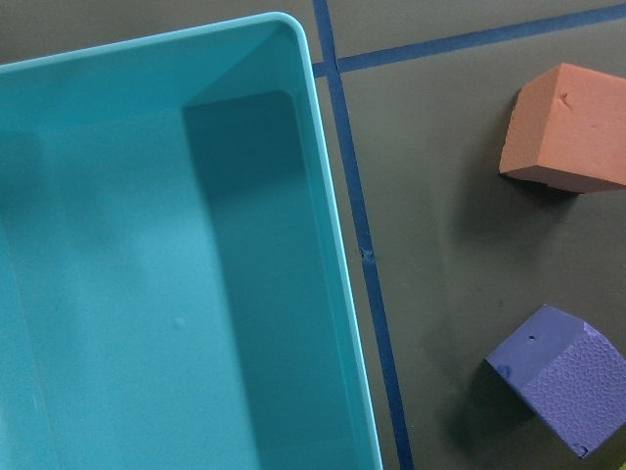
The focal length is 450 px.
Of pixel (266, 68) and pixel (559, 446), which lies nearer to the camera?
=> Pixel (266, 68).
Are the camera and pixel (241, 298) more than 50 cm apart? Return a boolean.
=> False
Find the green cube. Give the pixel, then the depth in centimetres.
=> No green cube in this image.
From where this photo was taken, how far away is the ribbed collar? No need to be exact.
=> Not found.
